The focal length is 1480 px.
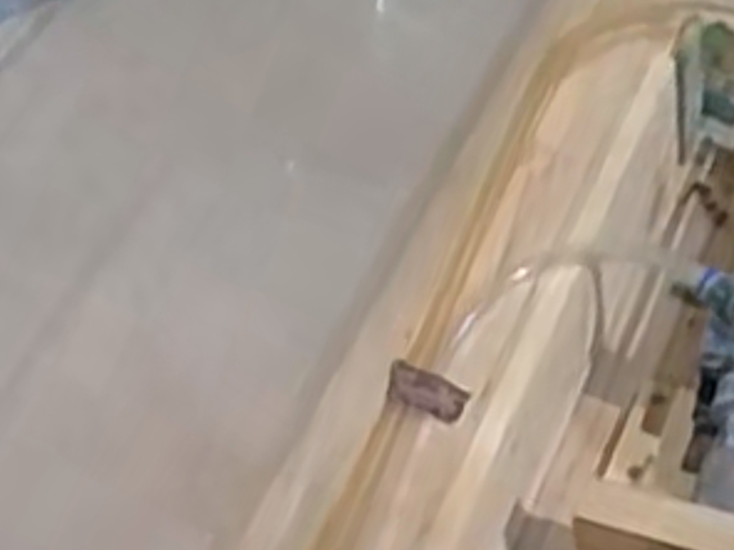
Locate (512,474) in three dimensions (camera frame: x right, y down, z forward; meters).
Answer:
(0.066, 0.092, 0.677)

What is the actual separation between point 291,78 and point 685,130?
0.249 m

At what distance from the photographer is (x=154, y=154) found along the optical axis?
68.9cm

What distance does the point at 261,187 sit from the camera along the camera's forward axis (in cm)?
66.8

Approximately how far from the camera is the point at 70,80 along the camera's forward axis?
2.403 feet

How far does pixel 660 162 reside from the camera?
809mm

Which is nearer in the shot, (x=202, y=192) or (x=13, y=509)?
(x=13, y=509)

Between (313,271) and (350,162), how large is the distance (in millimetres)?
60

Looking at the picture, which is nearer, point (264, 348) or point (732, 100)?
point (264, 348)

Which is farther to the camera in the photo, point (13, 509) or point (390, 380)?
point (390, 380)

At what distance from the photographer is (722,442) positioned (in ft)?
2.154

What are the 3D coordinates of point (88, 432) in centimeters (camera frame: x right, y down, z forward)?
(-10.9, 6.2, 60.2)

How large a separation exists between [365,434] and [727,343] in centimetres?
17.1

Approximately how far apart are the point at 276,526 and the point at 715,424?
0.703ft

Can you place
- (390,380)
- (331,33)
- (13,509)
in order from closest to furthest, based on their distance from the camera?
(13,509), (390,380), (331,33)

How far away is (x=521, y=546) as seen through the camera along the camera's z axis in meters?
0.703

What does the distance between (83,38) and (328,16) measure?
12.2 centimetres

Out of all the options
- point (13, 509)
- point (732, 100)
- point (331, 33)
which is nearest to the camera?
point (13, 509)

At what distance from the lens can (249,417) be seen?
1.939ft

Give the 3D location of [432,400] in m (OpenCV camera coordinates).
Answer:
(0.029, 0.055, 0.657)

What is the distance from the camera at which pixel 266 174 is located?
2.201 feet

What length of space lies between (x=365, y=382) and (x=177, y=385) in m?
0.081

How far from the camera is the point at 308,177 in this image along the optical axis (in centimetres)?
66.5
